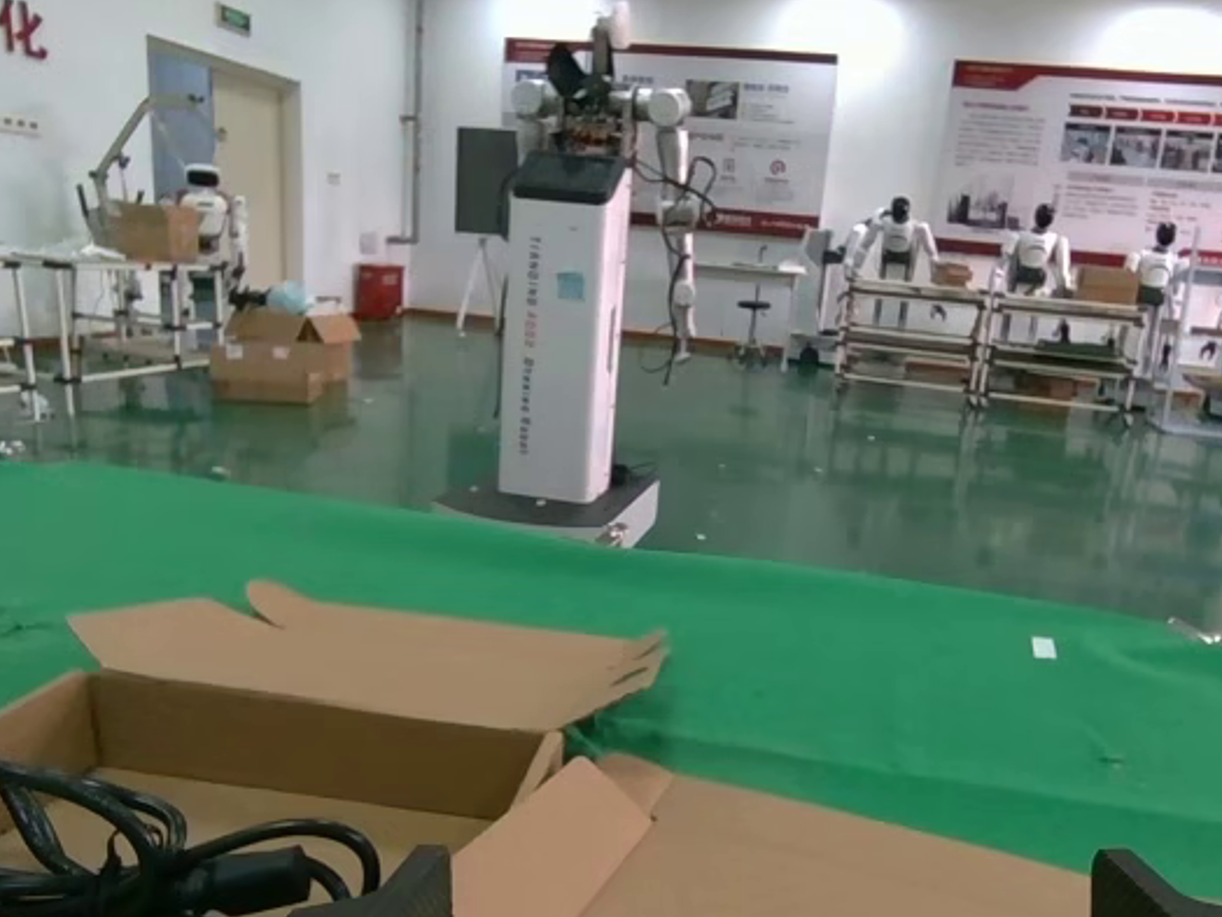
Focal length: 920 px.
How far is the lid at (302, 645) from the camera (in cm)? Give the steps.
Actual size ≈ 33.1 cm
Edge pixels: (83, 616), (638, 690)
Apparent size = √((638 − 83)² + (690 − 616)²) = 560 px
Depth = focal length × actual size / apparent size = 920 × 33.1 / 560 = 54.4 cm
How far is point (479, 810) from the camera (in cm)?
45.0
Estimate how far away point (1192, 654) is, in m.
0.691
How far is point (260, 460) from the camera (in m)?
3.804
